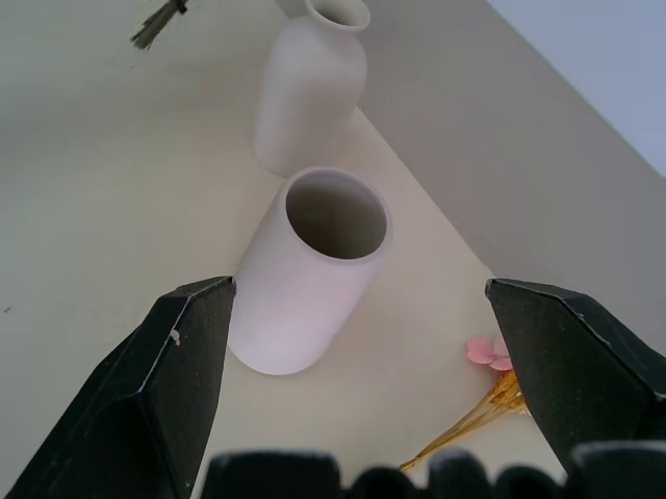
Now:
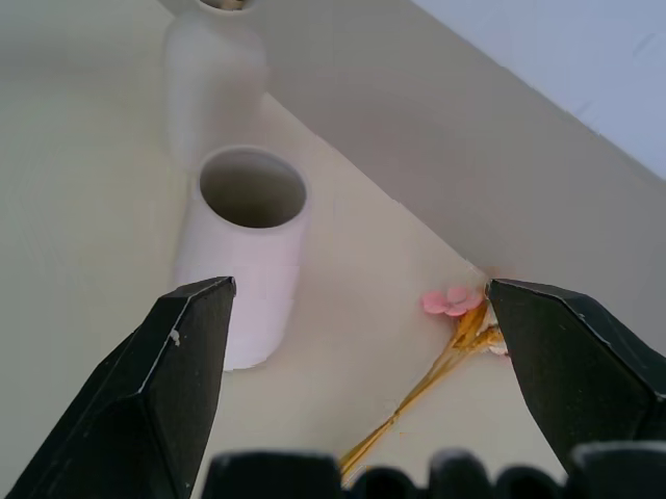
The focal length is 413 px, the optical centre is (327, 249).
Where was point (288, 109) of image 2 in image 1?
[371, 124]
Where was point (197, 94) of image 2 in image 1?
[291, 100]
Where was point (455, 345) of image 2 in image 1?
[492, 400]
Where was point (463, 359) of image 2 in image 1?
[498, 416]
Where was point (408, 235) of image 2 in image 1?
[466, 275]
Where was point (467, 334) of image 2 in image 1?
[507, 392]
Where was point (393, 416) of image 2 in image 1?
[415, 459]
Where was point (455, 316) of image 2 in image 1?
[499, 370]
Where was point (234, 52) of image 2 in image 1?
[337, 67]
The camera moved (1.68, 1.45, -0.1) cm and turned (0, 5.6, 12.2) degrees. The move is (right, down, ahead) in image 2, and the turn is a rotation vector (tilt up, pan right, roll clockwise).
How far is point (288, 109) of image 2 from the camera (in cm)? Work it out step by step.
Same point in image 1: (371, 124)
Lens distortion: small
Without the rotation = (371, 124) rotated by (0, -5.6, -12.2) degrees = (303, 122)
Shift in x = 303 − 288 = 15 px
Pixels from centre = 303 − 327 = -24 px
Depth = (focal length × move right − pixels from centre × move ahead) / shift = (413 × 1.68 − (-24) × (-0.1)) / 15 = (693.84 − 2.4) / 15 = 691.44 / 15 = 46.1 cm
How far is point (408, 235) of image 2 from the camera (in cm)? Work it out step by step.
Same point in image 1: (466, 275)
Lens distortion: small
Without the rotation = (466, 275) rotated by (0, -5.6, -12.2) degrees = (425, 249)
Shift in x = 425 − 408 = 17 px
Pixels from centre = 425 − 327 = 98 px
Depth = (focal length × move right − pixels from centre × move ahead) / shift = (413 × 1.68 − 98 × (-0.1)) / 17 = (693.84 − (-9.8)) / 17 = 703.64 / 17 = 41.4 cm
